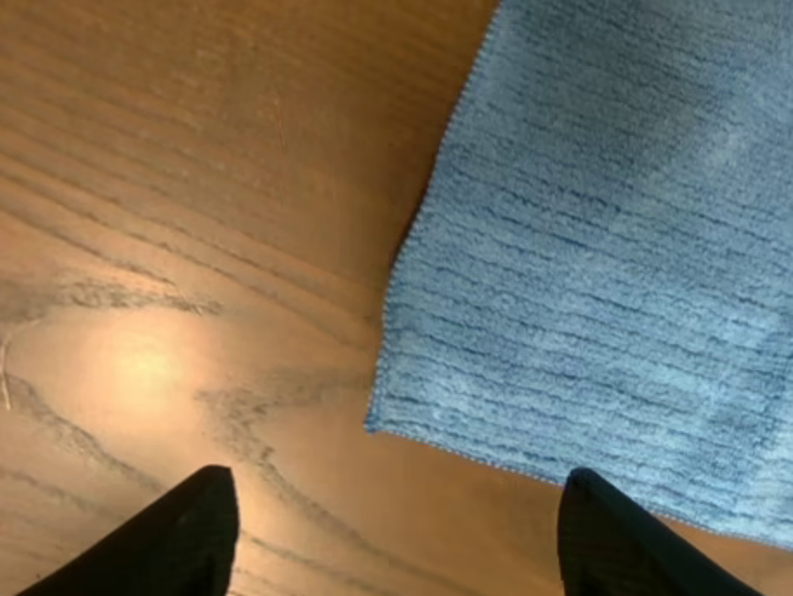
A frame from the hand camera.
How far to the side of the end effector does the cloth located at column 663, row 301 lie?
Right 9 centimetres
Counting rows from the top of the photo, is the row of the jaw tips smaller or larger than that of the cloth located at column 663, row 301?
Larger
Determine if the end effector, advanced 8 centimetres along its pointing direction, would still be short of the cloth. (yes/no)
Yes
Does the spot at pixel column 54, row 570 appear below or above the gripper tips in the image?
Below
